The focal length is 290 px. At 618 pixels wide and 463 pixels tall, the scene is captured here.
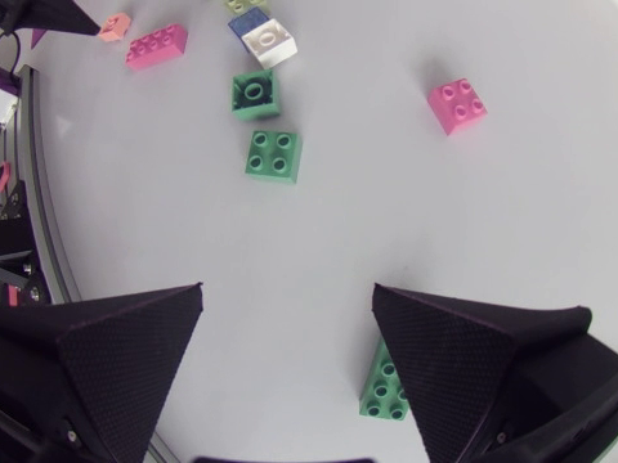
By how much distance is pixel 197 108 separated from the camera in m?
0.22

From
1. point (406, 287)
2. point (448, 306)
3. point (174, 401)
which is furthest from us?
point (174, 401)

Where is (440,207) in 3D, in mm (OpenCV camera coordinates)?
(89, -15, 184)

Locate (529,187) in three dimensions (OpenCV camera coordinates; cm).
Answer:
(16.8, -3.1, 17.4)

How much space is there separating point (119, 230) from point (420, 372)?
25.3 centimetres

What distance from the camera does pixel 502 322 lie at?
5.5 centimetres

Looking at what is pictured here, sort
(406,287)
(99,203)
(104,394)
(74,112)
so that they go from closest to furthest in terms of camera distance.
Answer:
(104,394), (406,287), (99,203), (74,112)

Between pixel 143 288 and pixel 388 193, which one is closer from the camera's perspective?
pixel 388 193

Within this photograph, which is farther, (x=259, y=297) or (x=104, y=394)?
(x=259, y=297)

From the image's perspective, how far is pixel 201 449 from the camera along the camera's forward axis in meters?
0.20

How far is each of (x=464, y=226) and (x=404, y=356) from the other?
123 millimetres

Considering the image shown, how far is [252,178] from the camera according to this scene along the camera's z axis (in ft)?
0.65

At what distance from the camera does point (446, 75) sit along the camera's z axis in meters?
0.19

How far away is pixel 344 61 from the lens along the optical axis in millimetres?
201

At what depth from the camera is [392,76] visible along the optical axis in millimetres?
194

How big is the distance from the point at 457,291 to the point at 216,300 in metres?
0.17

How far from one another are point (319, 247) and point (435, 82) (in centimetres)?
15.3

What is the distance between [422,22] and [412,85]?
0.243 feet

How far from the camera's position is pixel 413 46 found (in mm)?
193

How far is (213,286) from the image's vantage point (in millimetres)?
205

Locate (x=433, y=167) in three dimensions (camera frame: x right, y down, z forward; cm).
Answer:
(8.6, -4.3, 18.7)

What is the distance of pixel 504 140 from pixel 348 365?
0.656 ft

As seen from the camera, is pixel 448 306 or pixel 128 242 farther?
pixel 128 242
